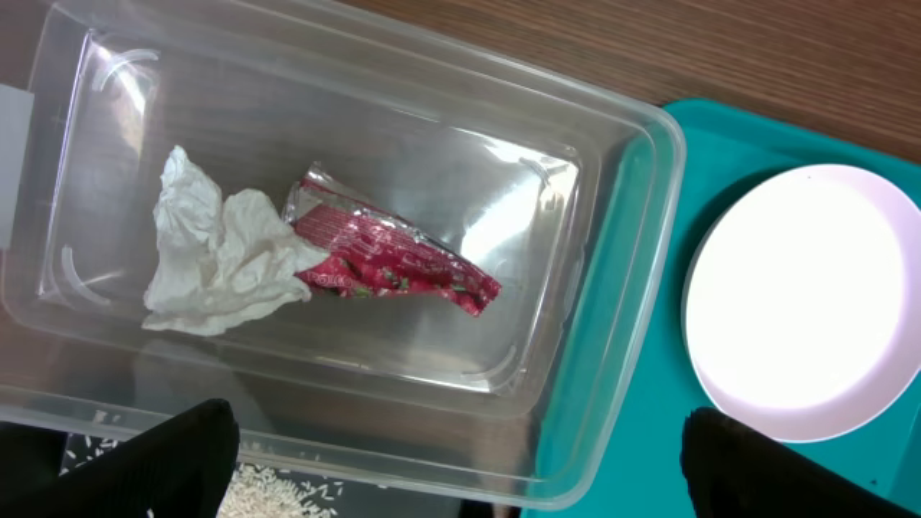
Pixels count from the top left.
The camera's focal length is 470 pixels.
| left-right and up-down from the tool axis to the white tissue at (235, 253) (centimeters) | 12 left, 3 down |
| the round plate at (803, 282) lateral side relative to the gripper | right |
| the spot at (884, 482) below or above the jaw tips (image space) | below |
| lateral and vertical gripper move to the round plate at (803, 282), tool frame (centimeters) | 24 right, 8 down |
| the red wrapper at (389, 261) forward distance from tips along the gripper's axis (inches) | 6 |
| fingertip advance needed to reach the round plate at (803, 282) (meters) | 0.21 |
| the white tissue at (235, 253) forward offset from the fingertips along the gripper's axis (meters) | 0.14 |
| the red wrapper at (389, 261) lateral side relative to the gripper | left |
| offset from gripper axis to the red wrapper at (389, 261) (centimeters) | 4 left, 4 down |
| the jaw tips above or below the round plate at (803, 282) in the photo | below |
